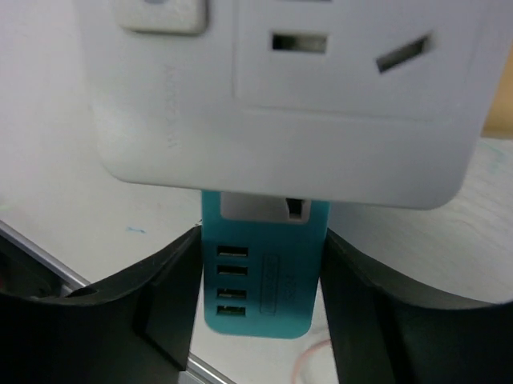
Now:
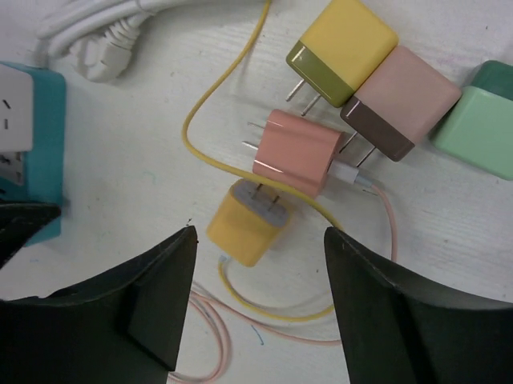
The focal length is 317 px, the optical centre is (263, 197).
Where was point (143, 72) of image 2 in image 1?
out of view
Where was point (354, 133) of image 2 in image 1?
out of view
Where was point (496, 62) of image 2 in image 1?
out of view
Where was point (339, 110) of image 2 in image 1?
out of view
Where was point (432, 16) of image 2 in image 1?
out of view
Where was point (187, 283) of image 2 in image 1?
on the gripper
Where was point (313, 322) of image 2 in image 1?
out of view
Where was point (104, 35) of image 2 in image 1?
out of view
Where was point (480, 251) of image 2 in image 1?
out of view
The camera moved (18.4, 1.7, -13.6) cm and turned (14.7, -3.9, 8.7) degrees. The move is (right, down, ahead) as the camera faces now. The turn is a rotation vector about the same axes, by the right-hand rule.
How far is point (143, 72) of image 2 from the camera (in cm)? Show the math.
In image 1: out of view, so can't triangulate
Depth by eye ≈ 23.2 cm
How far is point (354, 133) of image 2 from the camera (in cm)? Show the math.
In image 1: out of view, so can't triangulate
Depth by eye ≈ 18.6 cm
